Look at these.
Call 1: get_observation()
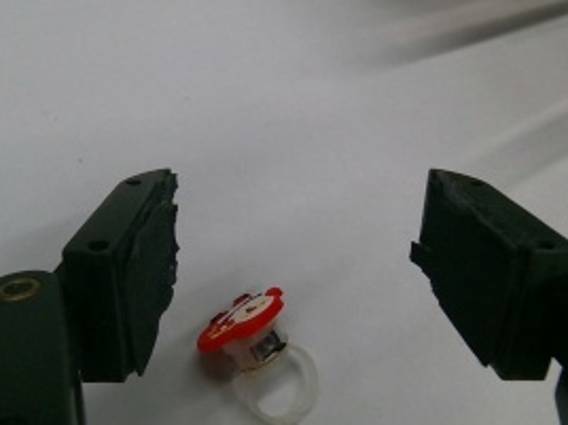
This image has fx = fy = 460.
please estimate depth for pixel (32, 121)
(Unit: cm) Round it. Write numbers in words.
fourteen centimetres

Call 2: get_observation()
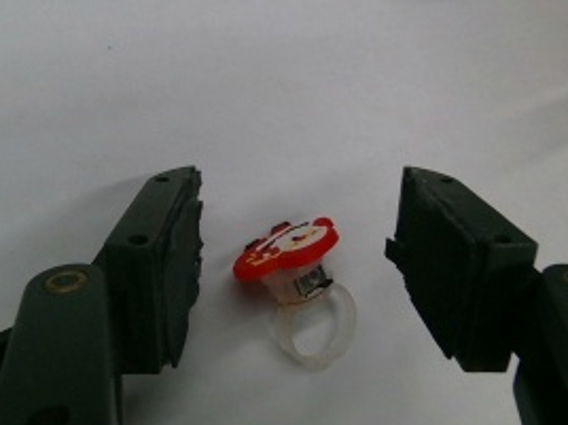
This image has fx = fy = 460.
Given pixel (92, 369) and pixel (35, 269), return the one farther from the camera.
pixel (35, 269)

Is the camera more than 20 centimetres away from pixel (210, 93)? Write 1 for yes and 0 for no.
0

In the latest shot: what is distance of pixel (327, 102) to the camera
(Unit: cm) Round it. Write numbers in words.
fourteen centimetres

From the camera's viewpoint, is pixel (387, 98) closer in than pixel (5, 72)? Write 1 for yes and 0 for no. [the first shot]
0

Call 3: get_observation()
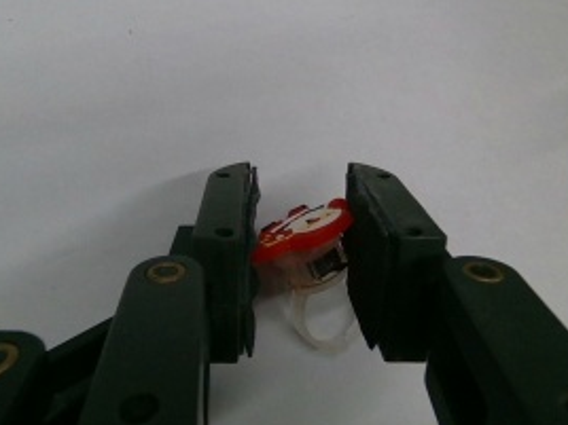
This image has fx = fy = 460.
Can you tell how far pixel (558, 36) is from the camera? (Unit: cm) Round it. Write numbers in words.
eighteen centimetres

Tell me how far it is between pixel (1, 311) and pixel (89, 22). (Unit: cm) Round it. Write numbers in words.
seven centimetres

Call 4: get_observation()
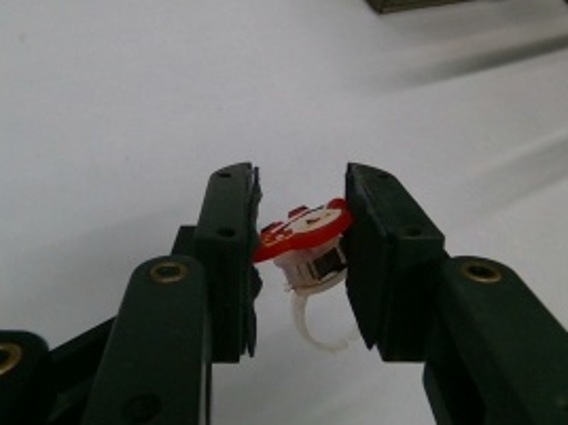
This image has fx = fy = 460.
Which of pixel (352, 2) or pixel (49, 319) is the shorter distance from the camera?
pixel (49, 319)

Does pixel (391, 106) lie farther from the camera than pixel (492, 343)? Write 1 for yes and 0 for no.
1

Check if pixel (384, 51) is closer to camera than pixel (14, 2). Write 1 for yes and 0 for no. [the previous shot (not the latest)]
0

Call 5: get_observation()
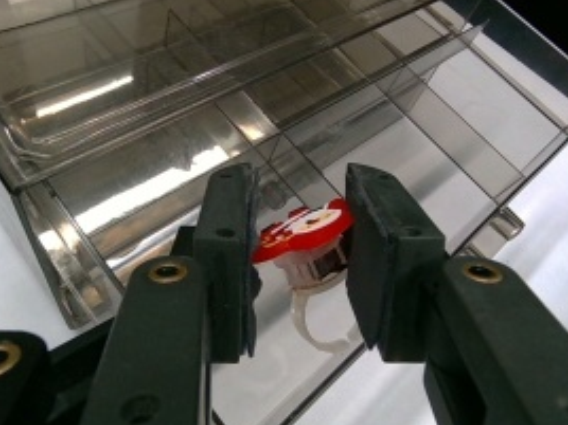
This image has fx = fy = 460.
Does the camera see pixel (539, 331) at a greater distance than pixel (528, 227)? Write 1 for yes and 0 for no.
0

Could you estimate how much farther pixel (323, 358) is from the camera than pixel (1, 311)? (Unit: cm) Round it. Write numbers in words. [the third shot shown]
two centimetres

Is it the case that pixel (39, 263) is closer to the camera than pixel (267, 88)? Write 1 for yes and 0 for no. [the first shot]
1

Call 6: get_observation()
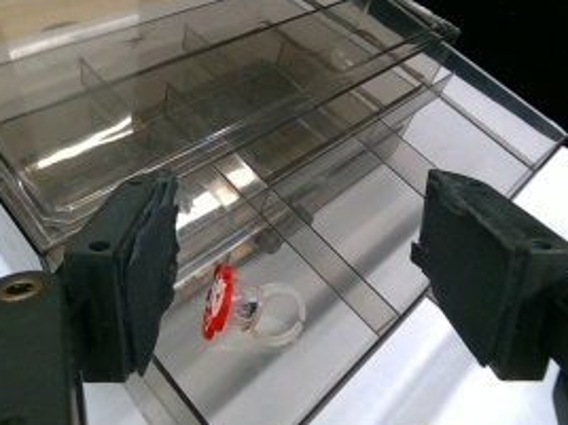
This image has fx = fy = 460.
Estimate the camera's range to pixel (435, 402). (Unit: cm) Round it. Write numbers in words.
twenty-three centimetres

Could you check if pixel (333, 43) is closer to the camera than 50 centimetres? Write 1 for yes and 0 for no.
1

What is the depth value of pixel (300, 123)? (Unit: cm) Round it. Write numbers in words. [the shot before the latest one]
sixteen centimetres

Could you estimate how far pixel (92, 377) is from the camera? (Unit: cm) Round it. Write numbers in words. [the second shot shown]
five centimetres

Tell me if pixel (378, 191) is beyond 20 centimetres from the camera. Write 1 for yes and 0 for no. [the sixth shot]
1

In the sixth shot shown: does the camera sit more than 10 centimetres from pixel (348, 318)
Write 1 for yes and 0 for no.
1

